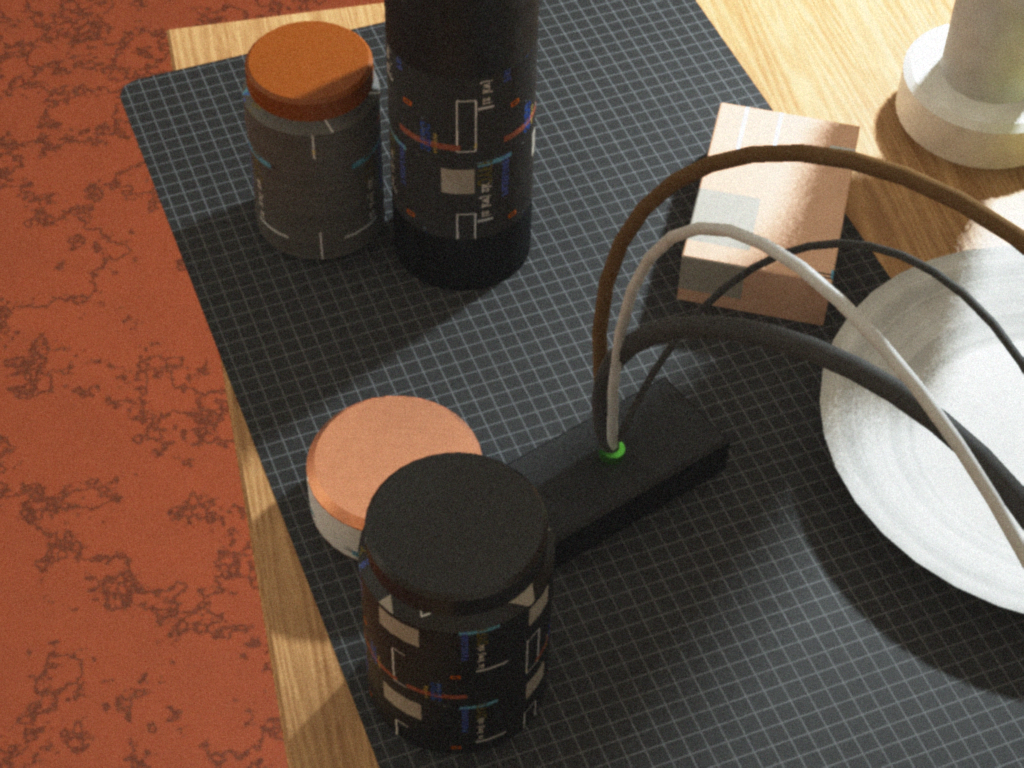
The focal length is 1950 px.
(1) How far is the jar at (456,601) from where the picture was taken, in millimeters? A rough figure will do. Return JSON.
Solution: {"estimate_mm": 784}
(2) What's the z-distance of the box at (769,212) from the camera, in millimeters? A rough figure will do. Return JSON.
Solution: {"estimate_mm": 1055}
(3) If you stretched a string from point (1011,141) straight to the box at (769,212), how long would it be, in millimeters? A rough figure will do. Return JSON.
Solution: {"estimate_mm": 161}
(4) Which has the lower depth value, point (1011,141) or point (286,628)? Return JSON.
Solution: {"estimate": "point (286,628)"}
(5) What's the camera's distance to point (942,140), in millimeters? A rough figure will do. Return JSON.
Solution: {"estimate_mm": 1122}
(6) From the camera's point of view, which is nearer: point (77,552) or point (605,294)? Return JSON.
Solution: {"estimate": "point (605,294)"}
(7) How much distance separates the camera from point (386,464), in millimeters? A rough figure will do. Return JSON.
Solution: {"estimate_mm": 938}
